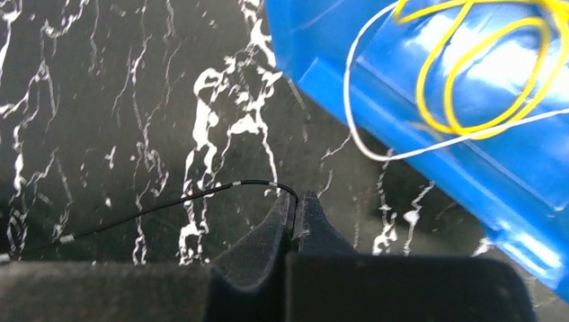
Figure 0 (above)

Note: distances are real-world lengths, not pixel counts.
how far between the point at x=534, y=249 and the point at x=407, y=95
9.3 cm.

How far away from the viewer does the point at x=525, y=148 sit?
17.6 cm.

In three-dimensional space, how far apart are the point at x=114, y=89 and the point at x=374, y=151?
19.0 cm.

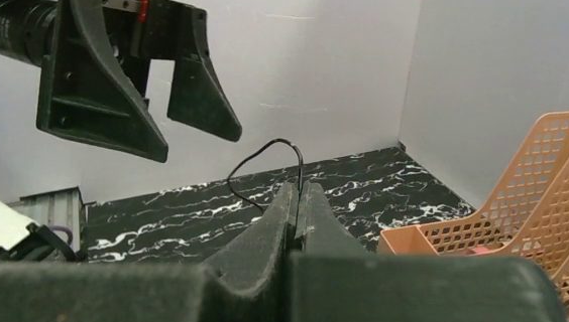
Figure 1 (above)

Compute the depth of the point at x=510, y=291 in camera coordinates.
3.1 cm.

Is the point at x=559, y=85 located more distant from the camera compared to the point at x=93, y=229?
No.

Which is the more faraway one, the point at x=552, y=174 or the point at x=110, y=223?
The point at x=110, y=223.

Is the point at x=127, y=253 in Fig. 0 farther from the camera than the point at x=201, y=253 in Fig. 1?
No.

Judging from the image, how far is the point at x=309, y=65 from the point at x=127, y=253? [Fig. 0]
21.5 cm.

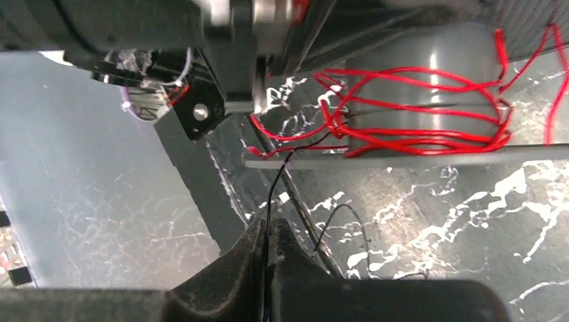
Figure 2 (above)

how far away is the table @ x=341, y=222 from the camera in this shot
39.3 cm.

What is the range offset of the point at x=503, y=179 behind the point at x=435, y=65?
15.8 cm.

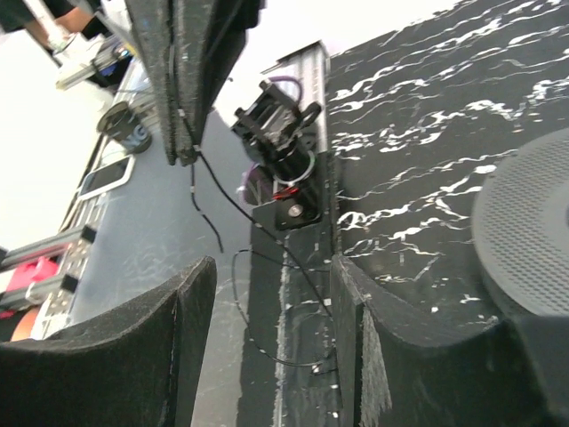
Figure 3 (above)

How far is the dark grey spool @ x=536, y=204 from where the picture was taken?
32.7 cm.

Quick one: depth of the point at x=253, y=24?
18.9 cm.

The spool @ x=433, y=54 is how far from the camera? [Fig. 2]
16.9 cm.

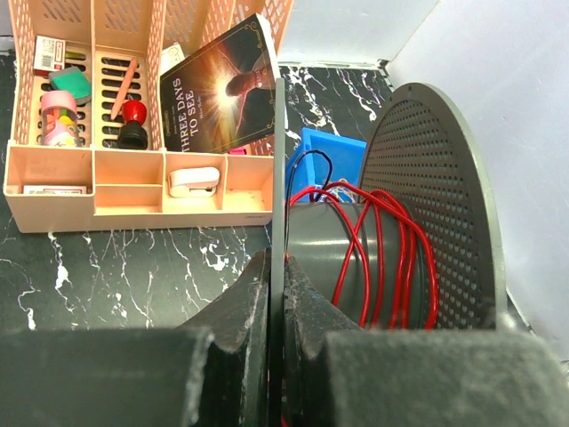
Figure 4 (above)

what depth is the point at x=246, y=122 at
48.3 cm.

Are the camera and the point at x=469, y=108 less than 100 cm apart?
Yes.

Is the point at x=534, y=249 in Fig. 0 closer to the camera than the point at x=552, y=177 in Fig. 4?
Yes.

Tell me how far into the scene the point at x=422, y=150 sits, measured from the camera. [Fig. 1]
103.6 cm.

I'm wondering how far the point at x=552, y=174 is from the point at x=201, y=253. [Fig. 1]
59.9 cm.

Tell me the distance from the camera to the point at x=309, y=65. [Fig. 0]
16.1 cm.

